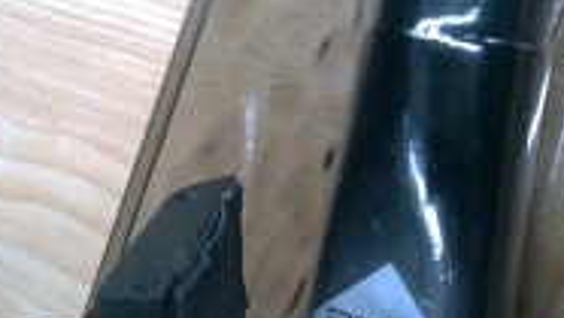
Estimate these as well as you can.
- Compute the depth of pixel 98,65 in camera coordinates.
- Estimated at 23 cm.
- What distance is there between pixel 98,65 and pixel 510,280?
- The distance is about 16 cm.
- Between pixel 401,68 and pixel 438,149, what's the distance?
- I get 2 cm.
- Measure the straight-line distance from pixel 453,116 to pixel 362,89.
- Somewhere around 2 cm.
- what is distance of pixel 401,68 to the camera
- 13 cm or so.
